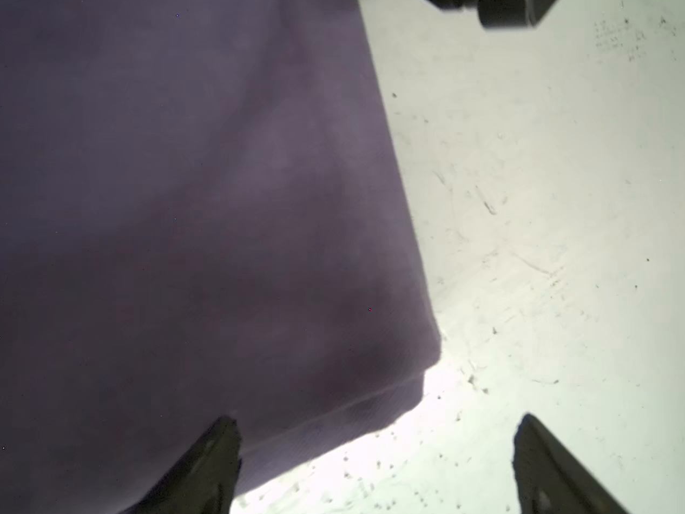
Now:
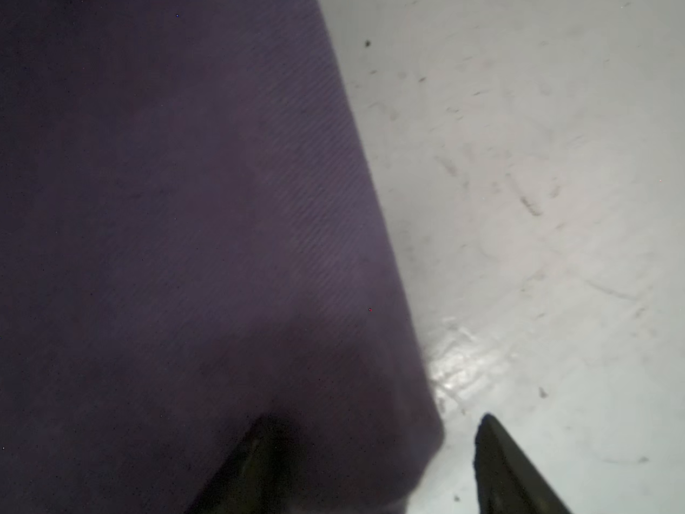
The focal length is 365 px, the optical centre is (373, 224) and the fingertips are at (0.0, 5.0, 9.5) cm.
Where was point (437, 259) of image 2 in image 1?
[432, 236]
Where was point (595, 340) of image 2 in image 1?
[527, 299]
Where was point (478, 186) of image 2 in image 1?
[458, 192]
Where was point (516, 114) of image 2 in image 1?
[482, 149]
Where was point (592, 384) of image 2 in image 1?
[525, 328]
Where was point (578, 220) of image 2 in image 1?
[518, 219]
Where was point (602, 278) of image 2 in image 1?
[532, 259]
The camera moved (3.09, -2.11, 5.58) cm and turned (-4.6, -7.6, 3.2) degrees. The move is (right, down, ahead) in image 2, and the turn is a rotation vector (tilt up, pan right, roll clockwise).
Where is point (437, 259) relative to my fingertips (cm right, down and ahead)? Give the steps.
Match in image 1: (432, 236)
Lens distortion: small
With the camera's turn undone = (432, 236) rotated by (4.6, 7.6, -3.2) degrees = (483, 202)
Disparity in y = 202 - 259 = -57 px
Pixels from centre = 202 - 224 = -22 px
Depth = (focal length * move down - pixels from centre * move ahead) / disparity = (365 * (-2.11) - (-22) * 5.58) / (-57) = (-770.15 - (-122.76)) / (-57) = -647.39 / (-57) = 11.4 cm
Right of the camera = (x - centre x) * depth / focal length = (437 - 373) * 11.4 / 365 = 2.0 cm
Down from the camera = (y - centre y) * depth / focal length = (259 - 224) * 11.4 / 365 = 1.1 cm
Offset = (right, down, depth) - fingertips = (2.0, 1.1, 11.4) - (0.0, 5.0, 9.5) = (2.0, -3.9, 1.9) cm
If I closed now, would that point be between the fingertips? no
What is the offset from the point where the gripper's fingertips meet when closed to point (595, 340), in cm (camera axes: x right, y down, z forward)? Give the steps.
Match in image 1: (527, 299)
Lens distortion: small
With the camera's turn undone = (527, 299) rotated by (4.6, 7.6, -3.2) degrees = (589, 262)
Disparity in y = 262 - 340 = -78 px
Pixels from centre = 262 - 224 = 38 px
Depth = (focal length * move down - pixels from centre * move ahead) / disparity = (365 * (-2.11) - 38 * 5.58) / (-78) = (-770.15 - 212.04) / (-78) = -982.19 / (-78) = 12.6 cm
Right of the camera ~ 7.7 cm
Down from the camera ~ 3.7 cm
Offset = (right, down, depth) - fingertips = (7.7, 3.7, 12.6) - (0.0, 5.0, 9.5) = (7.7, -1.3, 3.1) cm
If I closed now, would that point be between the fingertips? no
